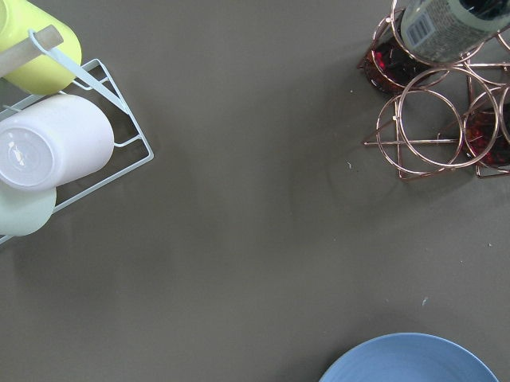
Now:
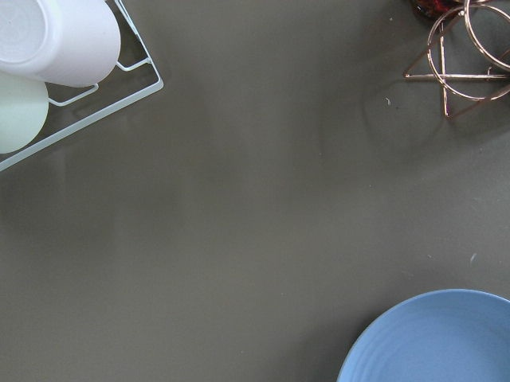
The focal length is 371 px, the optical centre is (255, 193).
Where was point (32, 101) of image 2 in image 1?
[43, 197]
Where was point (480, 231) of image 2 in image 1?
[430, 278]
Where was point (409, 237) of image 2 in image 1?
[369, 284]
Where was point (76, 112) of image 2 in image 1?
[80, 181]
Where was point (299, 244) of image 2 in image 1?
[274, 293]
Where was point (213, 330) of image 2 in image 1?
[202, 367]
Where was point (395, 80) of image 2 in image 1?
[356, 147]
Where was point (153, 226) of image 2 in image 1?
[148, 279]
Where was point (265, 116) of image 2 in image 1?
[243, 181]
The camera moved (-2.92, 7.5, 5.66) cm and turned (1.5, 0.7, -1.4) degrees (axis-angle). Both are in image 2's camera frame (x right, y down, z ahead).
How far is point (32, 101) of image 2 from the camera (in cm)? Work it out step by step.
Match in image 1: (43, 197)
Lens distortion: small
Corrected for the turn = (43, 197) rotated by (-1.5, -0.7, 1.4) degrees = (37, 202)
Shift in y = 202 - 101 = 101 px
Pixels from centre = 202 - 193 = 9 px
Depth = (focal length * move down - pixels from centre * move ahead) / shift = (371 * 7.5 - 9 * 5.66) / 101 = (2782.5 - 50.94) / 101 = 2731.56 / 101 = 27.0 cm
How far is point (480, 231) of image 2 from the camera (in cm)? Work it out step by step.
Match in image 1: (430, 278)
Lens distortion: small
Corrected for the turn = (430, 278) rotated by (-1.5, -0.7, 1.4) degrees = (423, 292)
Shift in y = 292 - 231 = 61 px
Pixels from centre = 292 - 193 = 99 px
Depth = (focal length * move down - pixels from centre * move ahead) / shift = (371 * 7.5 - 99 * 5.66) / 61 = (2782.5 - 560.34) / 61 = 2222.16 / 61 = 36.4 cm
